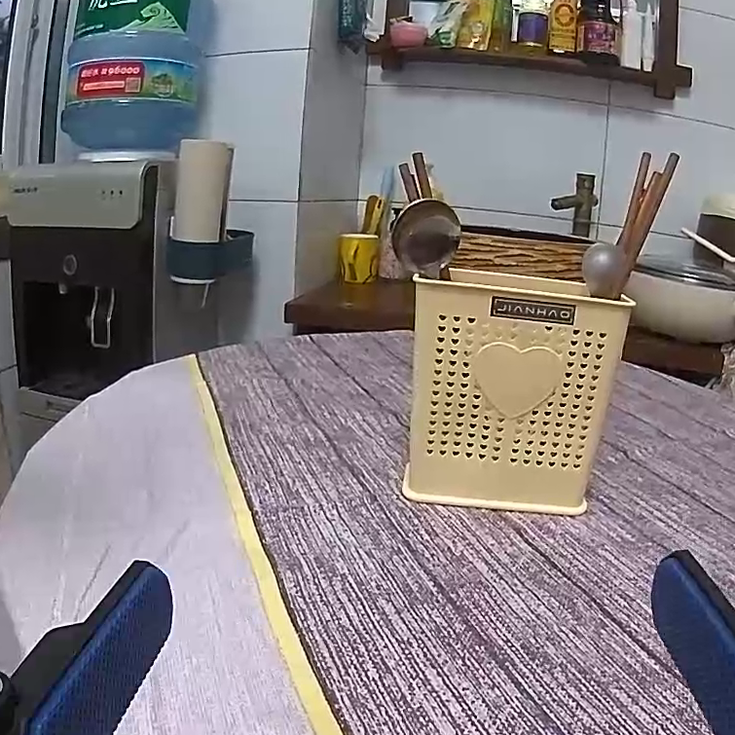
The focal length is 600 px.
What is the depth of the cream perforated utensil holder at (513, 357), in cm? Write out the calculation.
Actual span ~ 12.9 cm
Opposite edges: (412, 381), (607, 402)
Span in the image = sqrt((607 - 412)**2 + (402 - 381)**2) = 196 px
Depth = focal length * actual span / span in the image = 600 * 12.9 / 196 = 39.5 cm
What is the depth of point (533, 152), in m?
1.319
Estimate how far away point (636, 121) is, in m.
1.250
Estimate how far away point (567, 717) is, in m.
0.230
